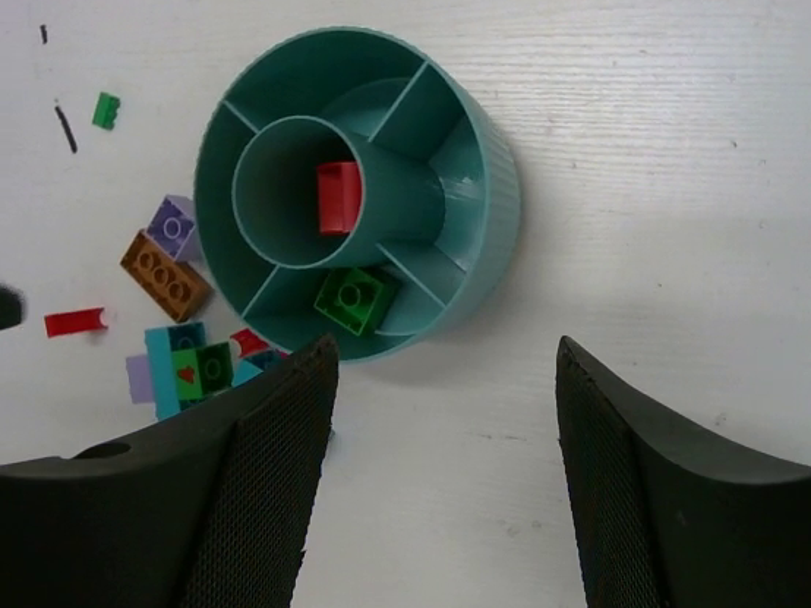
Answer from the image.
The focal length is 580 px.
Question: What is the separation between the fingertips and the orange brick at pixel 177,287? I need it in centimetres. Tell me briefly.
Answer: I'd put it at 31.0 cm.

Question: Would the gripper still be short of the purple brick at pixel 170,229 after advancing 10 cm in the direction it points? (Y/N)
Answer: Y

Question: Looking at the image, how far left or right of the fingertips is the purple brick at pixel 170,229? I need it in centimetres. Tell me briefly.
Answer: Roughly 19.2 cm to the left.

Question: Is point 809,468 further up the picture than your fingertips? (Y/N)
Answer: N.

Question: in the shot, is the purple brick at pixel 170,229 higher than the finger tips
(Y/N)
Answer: Y.

